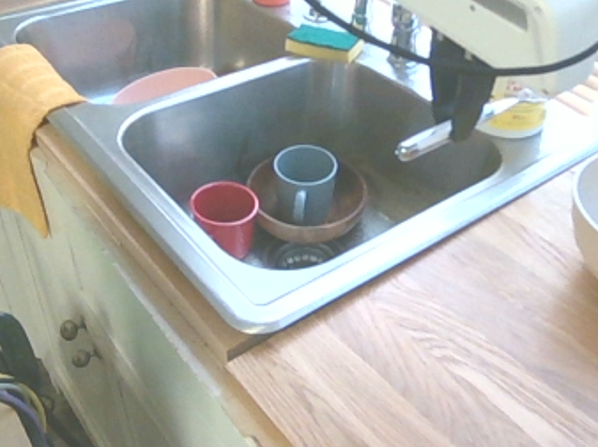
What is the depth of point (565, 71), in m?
0.41
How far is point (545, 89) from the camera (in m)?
0.42
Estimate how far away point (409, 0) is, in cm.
51.6
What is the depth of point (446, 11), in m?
0.48
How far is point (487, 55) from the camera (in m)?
0.46
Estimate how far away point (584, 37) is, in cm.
39.8
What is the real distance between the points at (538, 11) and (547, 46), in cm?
2.1
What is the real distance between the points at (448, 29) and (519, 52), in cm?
7.0
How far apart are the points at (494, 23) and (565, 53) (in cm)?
5.8
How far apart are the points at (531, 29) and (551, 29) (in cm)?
2.3
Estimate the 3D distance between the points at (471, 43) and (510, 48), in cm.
3.9
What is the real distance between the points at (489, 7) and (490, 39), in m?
0.02
